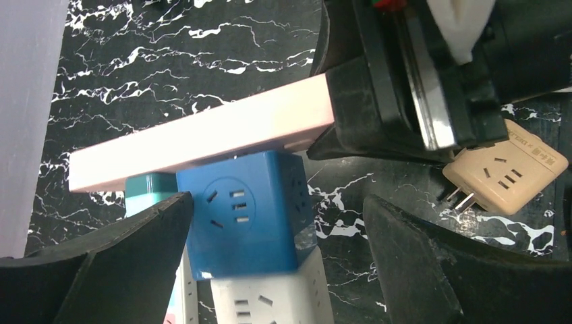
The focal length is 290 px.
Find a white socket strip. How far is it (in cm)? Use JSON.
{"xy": [278, 298], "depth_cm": 14.7}
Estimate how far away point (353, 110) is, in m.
0.073
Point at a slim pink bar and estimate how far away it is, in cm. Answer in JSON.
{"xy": [274, 121], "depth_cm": 14.7}
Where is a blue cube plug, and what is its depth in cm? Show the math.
Position in the image: (251, 239)
Edges: (238, 158), (256, 274)
Apparent span = √((256 - 238)² + (274 - 158)²) = 117 px
True span ≈ 5.7 cm
Depth = focal length × true span / apparent span = 290 × 5.7 / 117 = 14.1 cm
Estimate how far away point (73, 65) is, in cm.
49.5
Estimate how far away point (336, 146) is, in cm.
13.7
